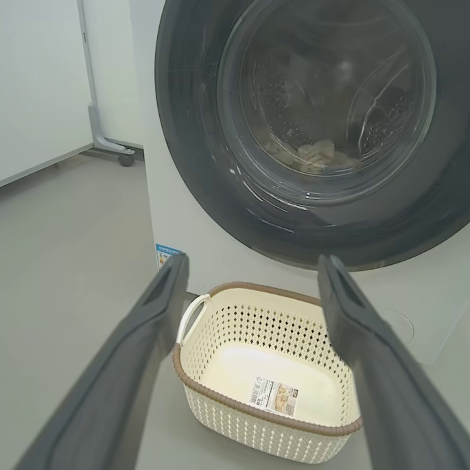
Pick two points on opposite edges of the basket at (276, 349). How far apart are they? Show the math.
True span ≈ 24.1 cm
Endpoints: (252, 447), (291, 292)
Span in pixels = √((291 - 252)² + (447 - 292)²) = 160 px
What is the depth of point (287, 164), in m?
0.58
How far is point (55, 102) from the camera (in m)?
1.23
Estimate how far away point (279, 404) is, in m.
0.56
